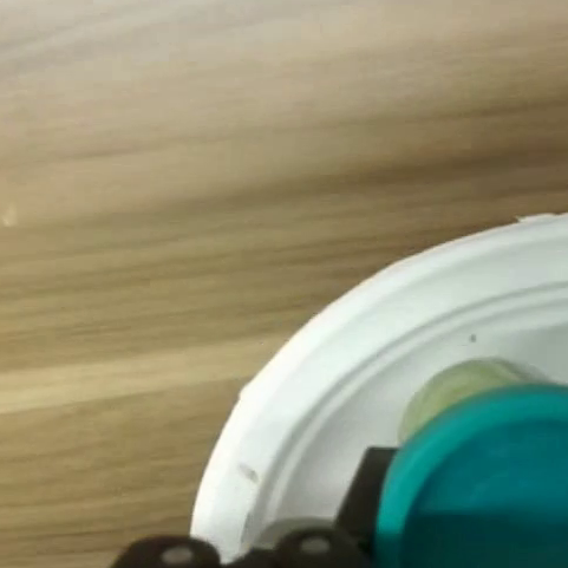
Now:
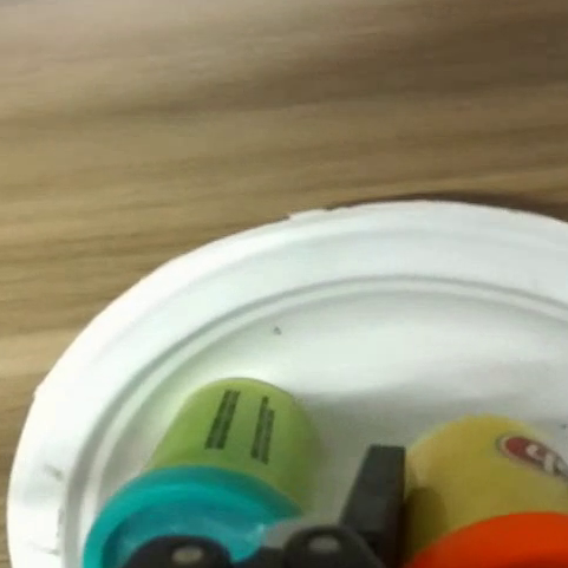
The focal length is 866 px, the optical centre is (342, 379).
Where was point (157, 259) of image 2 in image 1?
[347, 266]
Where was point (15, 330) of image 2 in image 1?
[202, 339]
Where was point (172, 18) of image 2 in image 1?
[384, 37]
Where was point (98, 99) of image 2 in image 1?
[306, 114]
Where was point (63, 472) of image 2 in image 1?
[251, 474]
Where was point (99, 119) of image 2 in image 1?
[305, 133]
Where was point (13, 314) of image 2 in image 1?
[202, 324]
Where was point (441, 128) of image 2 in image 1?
out of view
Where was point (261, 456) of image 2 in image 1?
hidden
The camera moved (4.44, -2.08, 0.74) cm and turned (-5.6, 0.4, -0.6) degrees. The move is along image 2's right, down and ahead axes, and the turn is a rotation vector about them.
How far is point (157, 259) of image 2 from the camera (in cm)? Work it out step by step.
In image 1: (347, 266)
Lens distortion: small
Without the rotation = (347, 266) rotated by (5.6, -0.4, 0.6) degrees = (343, 179)
Parallax in x = 343 − 157 = 186 px
Pixels from centre = 343 − 342 = 1 px
Depth = (focal length × move right − pixels from centre × move ahead) / parallax = (866 × 4.44 − 1 × 0.74) / 186 = (3845.04 − 0.74) / 186 = 3844.3 / 186 = 20.7 cm
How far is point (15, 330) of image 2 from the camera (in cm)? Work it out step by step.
In image 1: (202, 339)
Lens distortion: small
Without the rotation = (202, 339) rotated by (5.6, -0.4, 0.6) degrees = (195, 252)
Parallax in x = 195 − 15 = 180 px
Pixels from centre = 195 − 342 = -147 px
Depth = (focal length × move right − pixels from centre × move ahead) / parallax = (866 × 4.44 − (-147) × 0.74) / 180 = (3845.04 − (-108.78)) / 180 = 3953.82 / 180 = 22.0 cm
